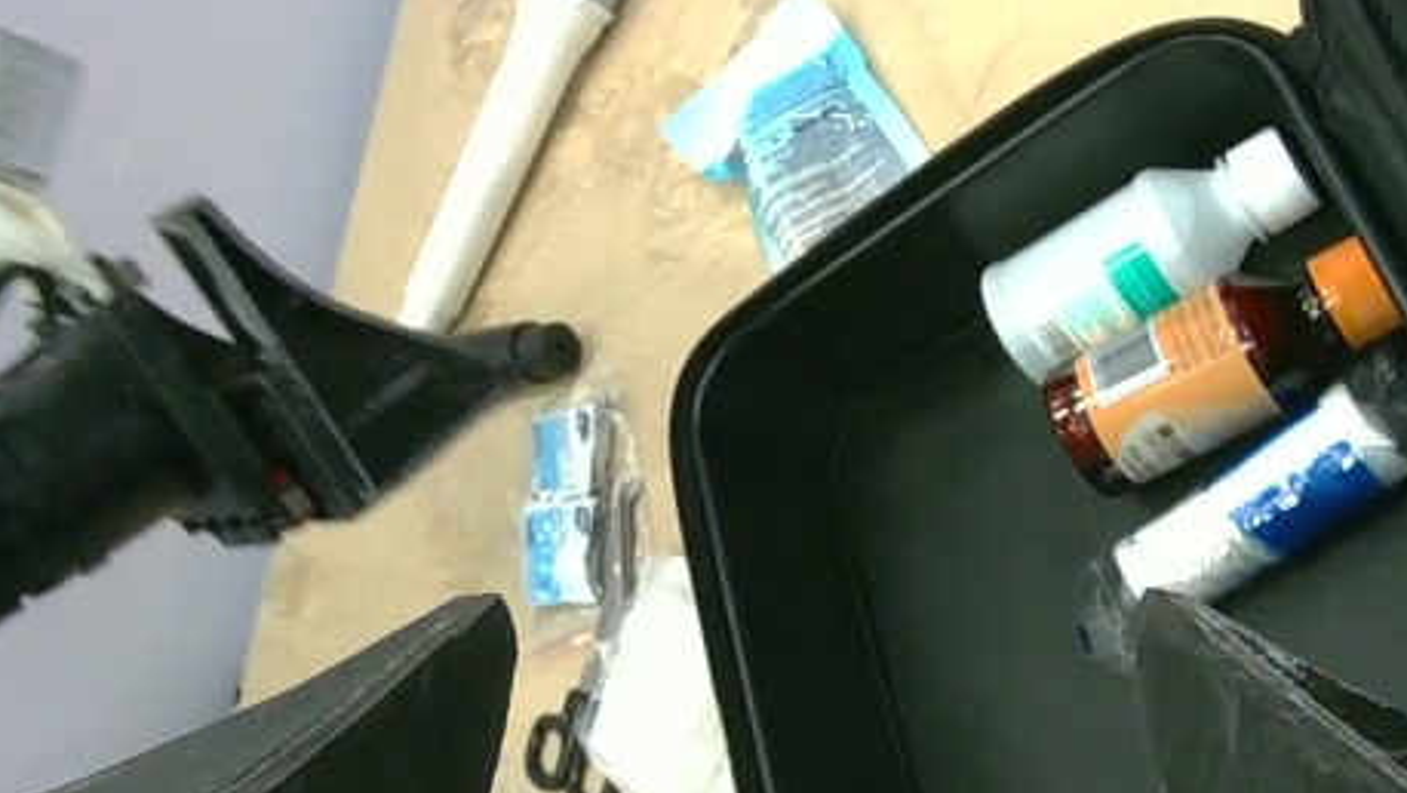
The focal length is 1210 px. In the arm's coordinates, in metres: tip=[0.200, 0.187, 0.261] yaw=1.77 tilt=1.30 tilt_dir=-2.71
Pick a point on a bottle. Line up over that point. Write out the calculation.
Bottle: at (1165, 235)
Spot straight below the gripper: (1391, 777)
Gap right in the image ≈ -0.025 m
Gap up in the image ≈ 0.152 m
Image right, in the arm's axes = (cos(yaw), sin(yaw)) = (cos(1.77), sin(1.77)) = (-0.198, 0.980)
Image up, in the arm's axes = (-sin(yaw), cos(yaw)) = (-0.980, -0.198)
Move = gap right × image right + gap up × image up = -0.025 × (-0.198, 0.980) + 0.152 × (-0.980, -0.198) = (-0.144, -0.055) m
Goal = tip + move = (0.200, 0.187) + (-0.144, -0.055) = (0.056, 0.132) m
Length of the move = √((-0.144)² + (-0.055)²) = 0.154 m
Lined up to begin with (within 0.02 m)? 0.154 ≥ 0.02, so no
